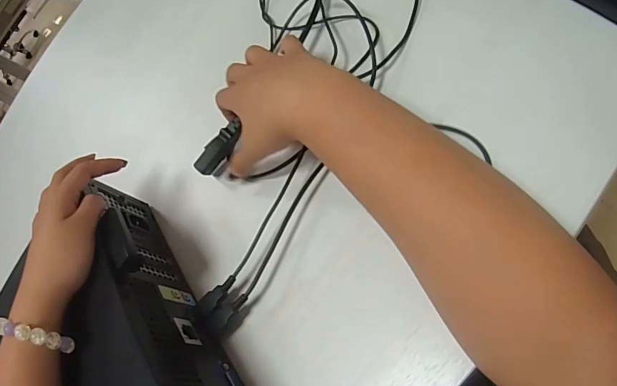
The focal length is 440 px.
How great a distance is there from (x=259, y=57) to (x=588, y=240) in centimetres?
46.1

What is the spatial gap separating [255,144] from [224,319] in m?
0.130

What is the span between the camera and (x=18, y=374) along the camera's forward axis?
0.223m

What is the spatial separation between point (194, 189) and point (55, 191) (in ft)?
0.450

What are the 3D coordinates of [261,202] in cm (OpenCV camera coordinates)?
(-3.9, 0.7, 36.8)

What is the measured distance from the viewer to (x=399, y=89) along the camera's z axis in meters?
0.341

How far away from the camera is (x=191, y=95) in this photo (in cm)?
47.8

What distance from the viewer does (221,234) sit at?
370 millimetres

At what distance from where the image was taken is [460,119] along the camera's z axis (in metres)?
0.307

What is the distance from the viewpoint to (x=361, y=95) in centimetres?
25.5

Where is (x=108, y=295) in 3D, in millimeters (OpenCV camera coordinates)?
(-138, 66, 273)

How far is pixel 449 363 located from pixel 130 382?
20.2 cm

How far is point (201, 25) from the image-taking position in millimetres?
532

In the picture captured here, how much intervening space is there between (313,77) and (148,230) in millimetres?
206

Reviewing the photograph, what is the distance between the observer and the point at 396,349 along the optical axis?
26.5cm

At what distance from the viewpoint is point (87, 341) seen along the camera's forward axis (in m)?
0.265

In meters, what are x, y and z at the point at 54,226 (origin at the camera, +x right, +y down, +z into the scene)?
(-0.181, 0.016, 0.274)
